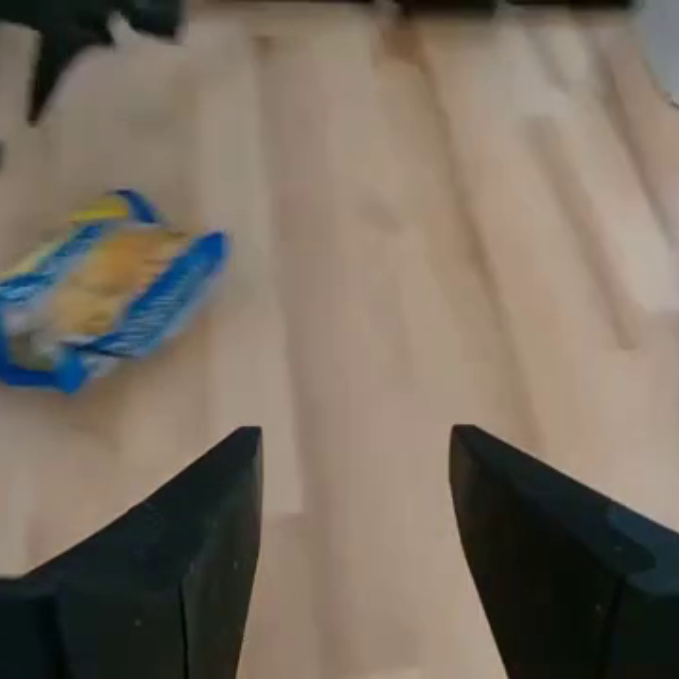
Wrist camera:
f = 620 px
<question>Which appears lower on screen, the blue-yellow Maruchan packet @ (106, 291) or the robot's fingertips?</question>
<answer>the robot's fingertips</answer>
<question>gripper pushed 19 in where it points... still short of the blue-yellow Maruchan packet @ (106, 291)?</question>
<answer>no</answer>
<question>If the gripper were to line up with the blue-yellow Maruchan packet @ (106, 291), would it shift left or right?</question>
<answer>left</answer>
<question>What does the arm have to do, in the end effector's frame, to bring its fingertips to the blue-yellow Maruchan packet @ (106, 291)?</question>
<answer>4.7 in left / 1.4 in down / 8.9 in forward</answer>
